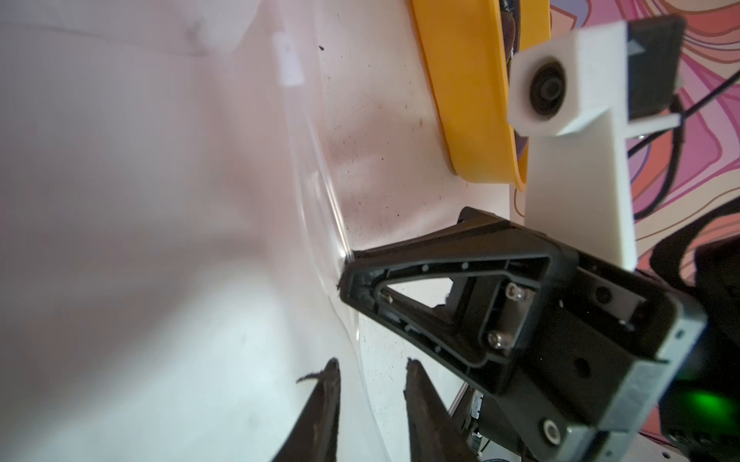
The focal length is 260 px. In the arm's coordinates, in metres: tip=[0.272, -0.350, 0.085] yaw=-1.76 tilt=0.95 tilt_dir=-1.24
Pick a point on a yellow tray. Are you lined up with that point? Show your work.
Yellow tray: at (458, 26)
Going straight down, the gripper lands at: (276, 325)
Offset right in the image ≈ 0.136 m
Offset up in the image ≈ 0.193 m
Image right, in the arm's axes = (cos(yaw), sin(yaw)) = (cos(-1.76), sin(-1.76)) = (-0.188, -0.982)
Image up, in the arm's axes = (-sin(yaw), cos(yaw)) = (0.982, -0.188)
Move = offset right × image right + offset up × image up = 0.136 × (-0.188, -0.982) + 0.193 × (0.982, -0.188) = (0.164, -0.170) m
Target = tip + move = (0.272, -0.350) + (0.164, -0.170) = (0.436, -0.520) m
Length of the move = √(0.164² + (-0.170)²) = 0.236 m
Lined up (within 0.02 m)? 0.236 ≥ 0.02, so no
